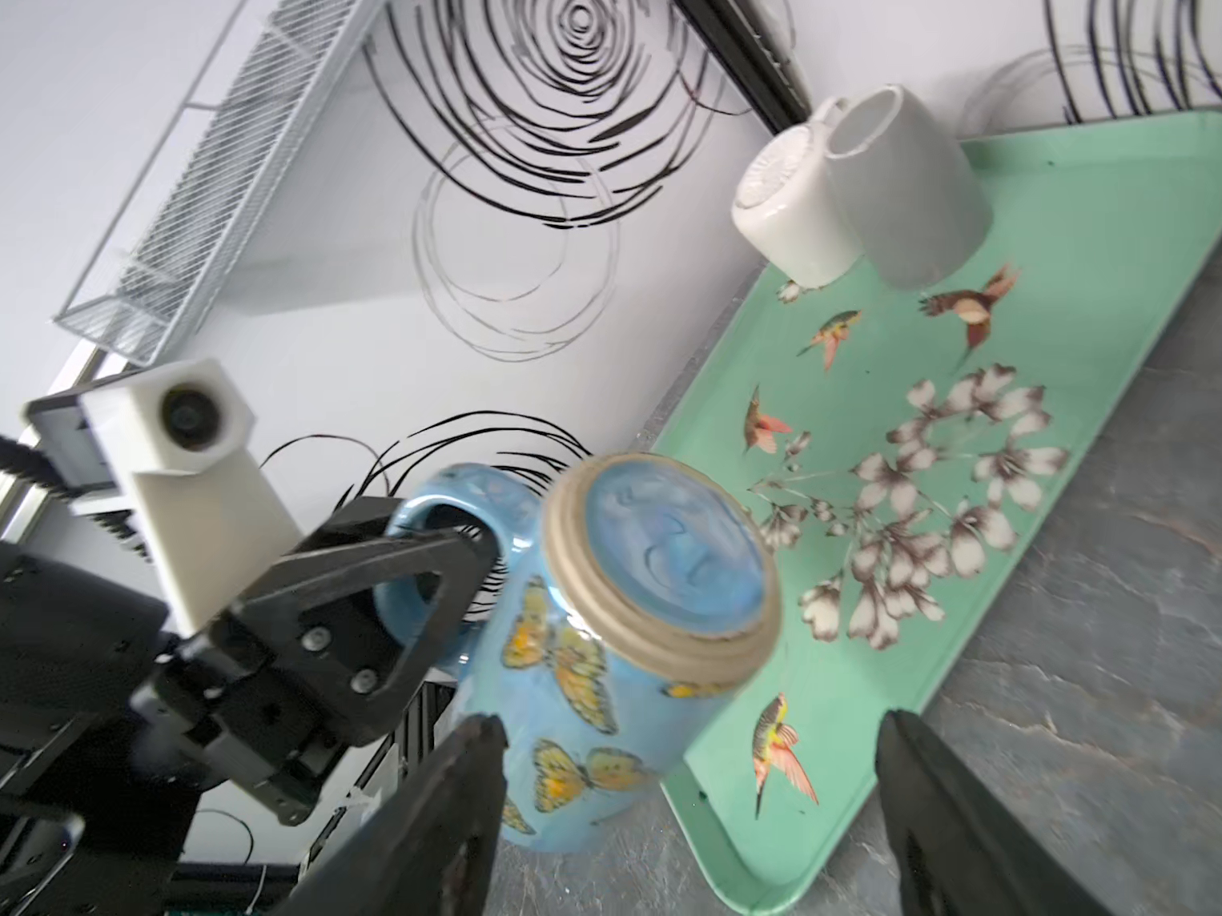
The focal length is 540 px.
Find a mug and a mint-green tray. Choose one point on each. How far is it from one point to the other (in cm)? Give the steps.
Mug: at (908, 190), depth ~ 32.7 cm
Mint-green tray: at (1116, 200), depth ~ 29.9 cm
Gap across the image ~ 10.6 cm
Depth gap = 32.7 - 29.9 = 2.8 cm
Total distance = sqrt(gap across the image**2 + depth gap**2) = sqrt(10.6**2 + 2.8**2) = 11.0 cm
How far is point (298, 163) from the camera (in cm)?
43.0
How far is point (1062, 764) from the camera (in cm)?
21.3
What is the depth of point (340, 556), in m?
0.176
